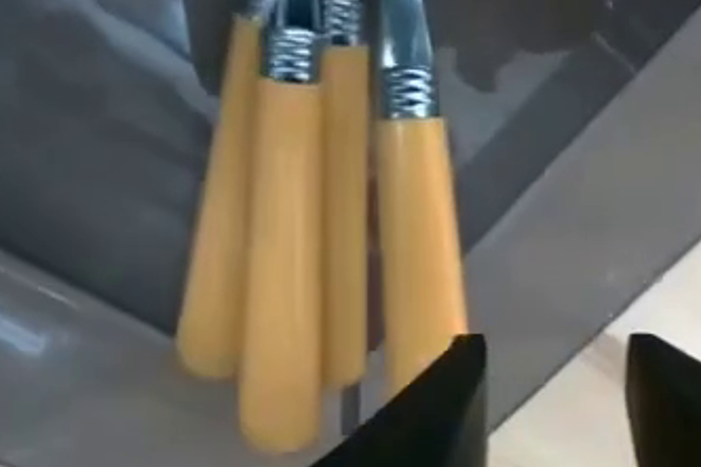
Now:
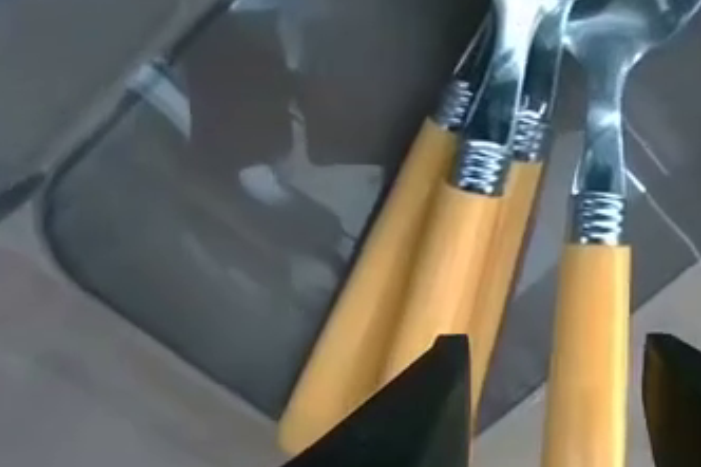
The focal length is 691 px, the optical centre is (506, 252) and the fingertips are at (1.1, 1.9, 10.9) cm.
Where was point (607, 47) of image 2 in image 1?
out of view
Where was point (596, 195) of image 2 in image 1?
[405, 67]
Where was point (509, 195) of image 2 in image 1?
[332, 78]
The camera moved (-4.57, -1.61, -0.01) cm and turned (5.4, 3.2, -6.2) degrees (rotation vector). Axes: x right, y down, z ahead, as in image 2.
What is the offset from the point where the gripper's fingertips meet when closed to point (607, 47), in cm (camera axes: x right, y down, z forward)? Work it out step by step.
Same point in image 1: out of view, so can't triangulate
Estimated depth ~ 13.7 cm
Right of the camera = (x - centre x) * depth / focal length = (607 - 506) * 13.7 / 691 = 2.0 cm
Down from the camera = (y - centre y) * depth / focal length = (47 - 252) * 13.7 / 691 = -4.1 cm
From the fingertips = (right, down, depth) - fingertips = (2.0, -4.1, 13.7) - (1.1, 1.9, 10.9) = (0.9, -6.0, 2.8) cm
Would the fingertips close on that exact spot? no
